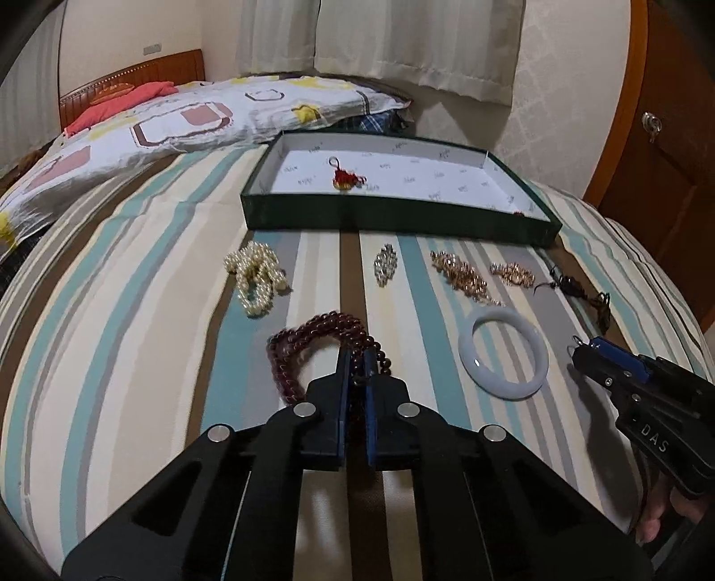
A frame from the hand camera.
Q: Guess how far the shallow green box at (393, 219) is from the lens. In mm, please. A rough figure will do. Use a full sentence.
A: The range from the camera to the shallow green box at (393, 219) is 231 millimetres.
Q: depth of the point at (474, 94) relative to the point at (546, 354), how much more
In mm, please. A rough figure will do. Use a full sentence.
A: With the point at (546, 354) set to zero depth, the point at (474, 94) sits at 483 millimetres.
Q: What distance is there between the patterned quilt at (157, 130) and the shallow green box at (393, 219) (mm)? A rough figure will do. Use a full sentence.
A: From the patterned quilt at (157, 130) to the shallow green box at (393, 219) it is 624 millimetres.
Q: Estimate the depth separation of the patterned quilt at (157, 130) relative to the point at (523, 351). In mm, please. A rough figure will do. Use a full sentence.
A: The distance from the camera to the patterned quilt at (157, 130) exceeds that to the point at (523, 351) by 273 millimetres.
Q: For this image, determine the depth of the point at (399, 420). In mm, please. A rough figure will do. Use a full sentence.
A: The image puts the point at (399, 420) at a depth of 71 millimetres.
